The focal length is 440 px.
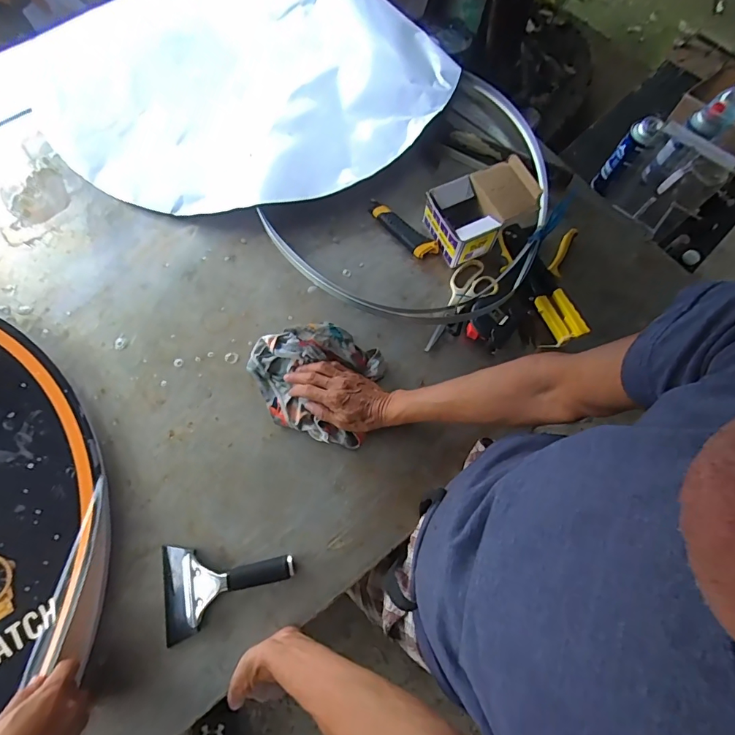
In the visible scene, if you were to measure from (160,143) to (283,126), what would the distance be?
0.229 meters

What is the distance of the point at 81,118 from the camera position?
86.1cm

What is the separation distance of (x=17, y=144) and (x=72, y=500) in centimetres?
69.5

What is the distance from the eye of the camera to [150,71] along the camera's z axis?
2.989ft

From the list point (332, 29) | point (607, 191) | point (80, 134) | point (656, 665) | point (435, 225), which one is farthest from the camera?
point (607, 191)

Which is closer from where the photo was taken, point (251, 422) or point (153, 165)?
point (251, 422)

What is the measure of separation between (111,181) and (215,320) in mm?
347

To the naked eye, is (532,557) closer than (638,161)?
Yes

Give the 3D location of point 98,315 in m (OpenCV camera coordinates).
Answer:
(-0.443, -0.085, 0.733)

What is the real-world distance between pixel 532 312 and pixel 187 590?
0.664 metres

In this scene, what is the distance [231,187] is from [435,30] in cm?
135.5

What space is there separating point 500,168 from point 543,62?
163.4 cm

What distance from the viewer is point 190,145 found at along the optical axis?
83.6 centimetres

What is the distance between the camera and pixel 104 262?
2.501ft

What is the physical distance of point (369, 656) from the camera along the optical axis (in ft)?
4.036

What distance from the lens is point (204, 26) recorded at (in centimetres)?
95.7

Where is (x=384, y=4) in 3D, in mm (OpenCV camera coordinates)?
(37, -776, 948)

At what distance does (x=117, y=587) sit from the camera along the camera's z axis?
0.595m

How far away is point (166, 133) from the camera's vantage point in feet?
2.724

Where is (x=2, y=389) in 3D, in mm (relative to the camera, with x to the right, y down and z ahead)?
(-546, 32, 664)

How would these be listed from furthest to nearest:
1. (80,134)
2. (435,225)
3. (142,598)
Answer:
1. (80,134)
2. (435,225)
3. (142,598)

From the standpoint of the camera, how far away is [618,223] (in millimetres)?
859
